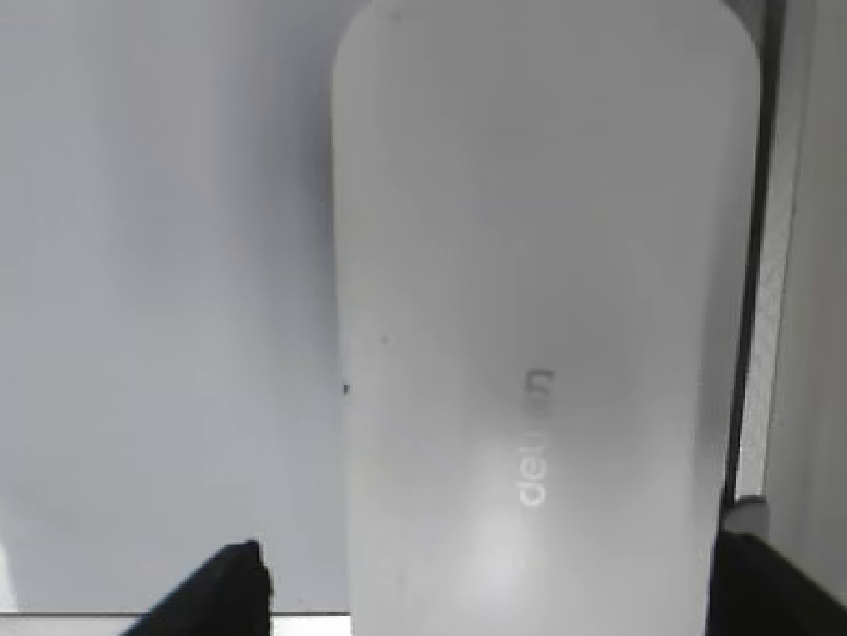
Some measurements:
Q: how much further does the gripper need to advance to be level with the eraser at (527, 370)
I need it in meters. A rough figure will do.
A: That'd be 0.04 m.
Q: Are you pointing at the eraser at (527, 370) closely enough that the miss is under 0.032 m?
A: yes
